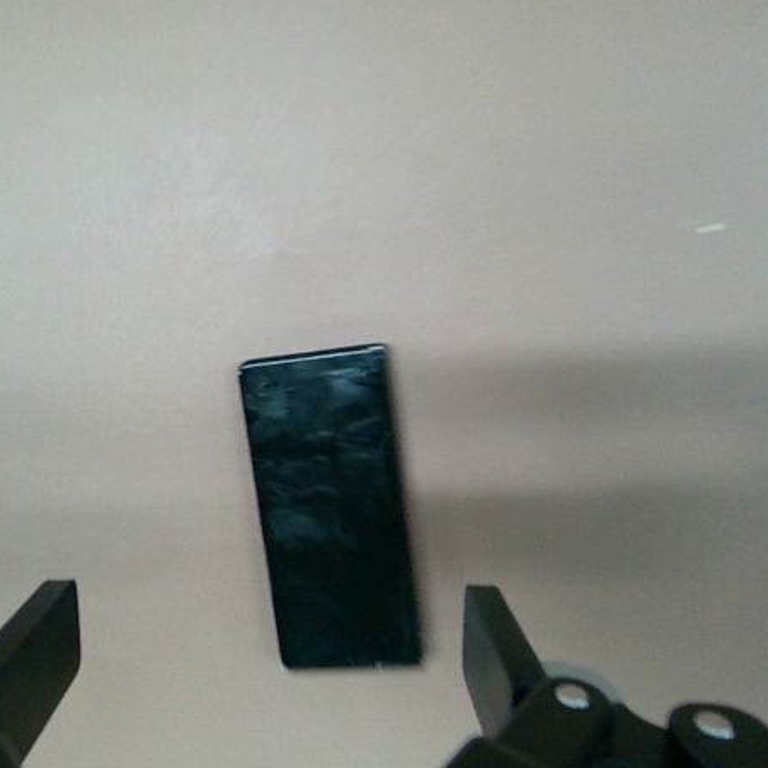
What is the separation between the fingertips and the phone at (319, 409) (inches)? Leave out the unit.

6.1

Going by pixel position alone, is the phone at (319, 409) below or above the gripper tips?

above

